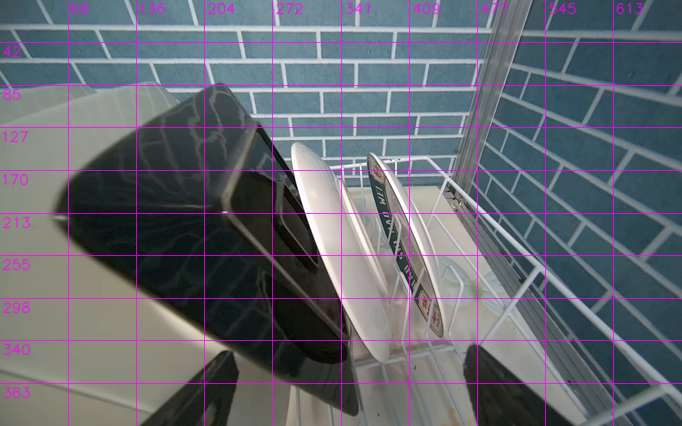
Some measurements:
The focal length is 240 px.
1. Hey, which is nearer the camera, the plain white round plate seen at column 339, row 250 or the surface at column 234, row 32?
the plain white round plate seen at column 339, row 250
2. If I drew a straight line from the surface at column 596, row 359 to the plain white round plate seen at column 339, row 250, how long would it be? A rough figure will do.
approximately 35 centimetres
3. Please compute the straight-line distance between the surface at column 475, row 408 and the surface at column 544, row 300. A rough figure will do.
approximately 37 centimetres
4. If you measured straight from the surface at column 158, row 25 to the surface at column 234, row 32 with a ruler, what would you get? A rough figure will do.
approximately 12 centimetres
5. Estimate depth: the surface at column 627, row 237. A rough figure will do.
approximately 24 centimetres
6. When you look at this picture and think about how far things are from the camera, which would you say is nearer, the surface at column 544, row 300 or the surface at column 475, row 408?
the surface at column 475, row 408
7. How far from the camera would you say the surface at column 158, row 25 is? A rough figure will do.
approximately 38 centimetres
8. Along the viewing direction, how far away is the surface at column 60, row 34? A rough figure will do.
approximately 38 centimetres
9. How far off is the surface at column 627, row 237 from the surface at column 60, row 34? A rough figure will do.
approximately 80 centimetres
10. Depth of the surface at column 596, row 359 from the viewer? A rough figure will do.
approximately 28 centimetres
